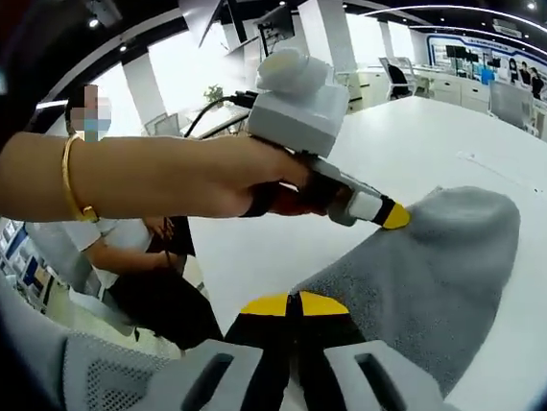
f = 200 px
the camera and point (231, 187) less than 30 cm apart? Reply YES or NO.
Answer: YES
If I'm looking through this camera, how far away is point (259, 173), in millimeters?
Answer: That's 137 mm.
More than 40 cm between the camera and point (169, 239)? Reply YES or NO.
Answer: YES
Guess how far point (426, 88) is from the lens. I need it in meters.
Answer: It's roughly 1.947 m from the lens.
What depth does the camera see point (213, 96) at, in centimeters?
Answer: Approximately 278.6 cm.
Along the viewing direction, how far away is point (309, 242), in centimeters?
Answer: I'd estimate 27.6 cm.
